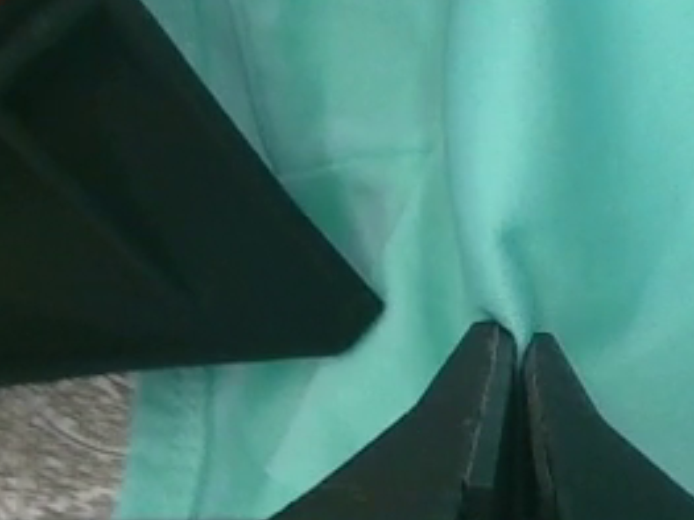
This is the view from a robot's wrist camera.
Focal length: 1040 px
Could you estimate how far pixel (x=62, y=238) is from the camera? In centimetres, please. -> About 15.6 centimetres from the camera.
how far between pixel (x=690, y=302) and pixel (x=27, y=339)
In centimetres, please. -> They're about 10.5 centimetres apart.
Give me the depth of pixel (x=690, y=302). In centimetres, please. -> Somewhere near 17.3 centimetres.
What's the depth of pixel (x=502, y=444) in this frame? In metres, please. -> Its depth is about 0.102 metres.
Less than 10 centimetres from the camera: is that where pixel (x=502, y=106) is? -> no
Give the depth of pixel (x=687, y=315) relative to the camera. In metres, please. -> Close to 0.173 metres.
